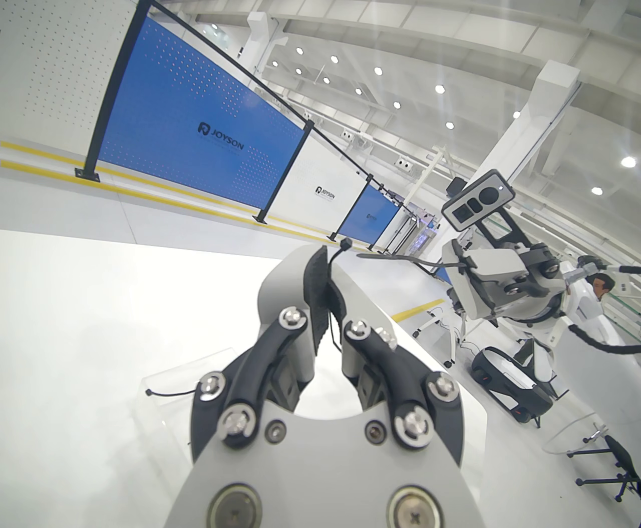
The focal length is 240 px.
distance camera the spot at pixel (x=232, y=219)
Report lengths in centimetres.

From the viewpoint of this photo, the spot at pixel (x=232, y=219) is 227.0 cm away.

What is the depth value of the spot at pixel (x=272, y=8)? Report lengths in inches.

The z-distance from the camera to the spot at pixel (x=272, y=8) is 169.4 in.

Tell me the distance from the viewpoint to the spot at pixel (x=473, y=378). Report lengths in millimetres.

From where the picture was taken, the spot at pixel (x=473, y=378) is about 2547 mm away.

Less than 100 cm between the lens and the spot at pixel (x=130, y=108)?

Nope.

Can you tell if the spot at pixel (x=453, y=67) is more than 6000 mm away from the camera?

Nope.

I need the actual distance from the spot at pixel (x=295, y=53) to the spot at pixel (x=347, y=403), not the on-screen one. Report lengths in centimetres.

Measured in 3D, the distance from the spot at pixel (x=295, y=53) to the spot at pixel (x=347, y=403) is 688.6 cm.

